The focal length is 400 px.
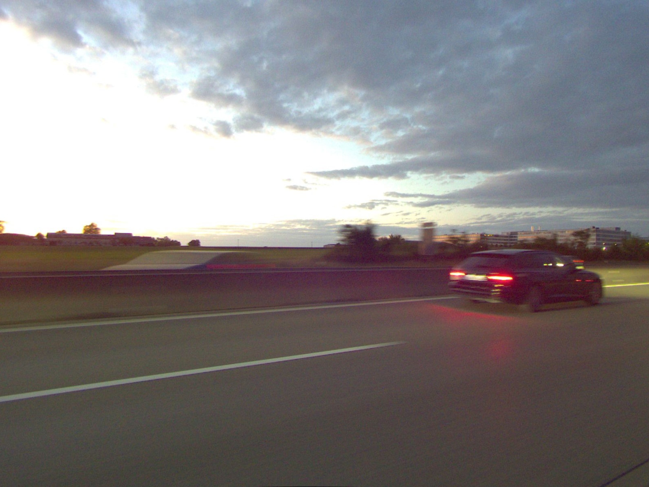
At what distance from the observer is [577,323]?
8.30 m

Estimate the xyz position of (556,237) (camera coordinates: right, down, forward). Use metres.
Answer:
(35.45, -0.86, 62.68)

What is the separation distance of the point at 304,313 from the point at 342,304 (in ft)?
5.54

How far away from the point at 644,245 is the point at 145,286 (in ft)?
305

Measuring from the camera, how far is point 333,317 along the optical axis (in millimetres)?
8322

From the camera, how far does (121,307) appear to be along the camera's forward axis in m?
7.89

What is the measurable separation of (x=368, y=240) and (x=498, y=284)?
108 feet

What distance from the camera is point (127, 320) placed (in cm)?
753

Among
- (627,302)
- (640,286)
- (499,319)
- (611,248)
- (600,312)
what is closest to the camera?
(499,319)

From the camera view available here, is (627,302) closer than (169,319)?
No

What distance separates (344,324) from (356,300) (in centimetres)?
341

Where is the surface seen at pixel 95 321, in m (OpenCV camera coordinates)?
(-4.38, 1.43, 7.47)

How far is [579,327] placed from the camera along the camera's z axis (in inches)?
314

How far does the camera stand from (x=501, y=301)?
9.04 metres

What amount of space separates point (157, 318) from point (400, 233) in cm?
3899

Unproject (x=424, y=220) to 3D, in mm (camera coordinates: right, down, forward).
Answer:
(10897, -2380, 43900)

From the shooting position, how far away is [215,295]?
9009 millimetres

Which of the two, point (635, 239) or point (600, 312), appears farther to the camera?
point (635, 239)

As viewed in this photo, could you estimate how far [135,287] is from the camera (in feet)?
26.7

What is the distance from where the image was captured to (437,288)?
8590 mm

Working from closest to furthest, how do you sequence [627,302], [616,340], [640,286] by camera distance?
[616,340] < [627,302] < [640,286]

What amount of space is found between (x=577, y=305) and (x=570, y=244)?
63.0 m

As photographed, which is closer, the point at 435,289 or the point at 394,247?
the point at 435,289
